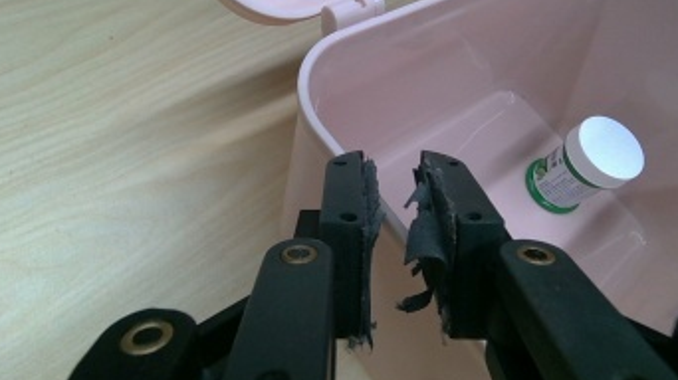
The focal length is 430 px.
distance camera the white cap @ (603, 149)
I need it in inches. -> roughly 9.2 inches
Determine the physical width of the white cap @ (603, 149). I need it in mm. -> roughly 38 millimeters
